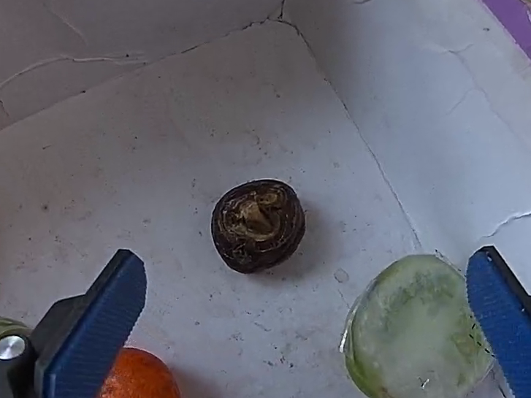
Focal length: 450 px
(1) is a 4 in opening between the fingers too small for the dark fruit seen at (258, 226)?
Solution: no
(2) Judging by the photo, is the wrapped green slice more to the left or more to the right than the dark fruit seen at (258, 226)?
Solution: right
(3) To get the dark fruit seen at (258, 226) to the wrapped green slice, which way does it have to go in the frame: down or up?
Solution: down
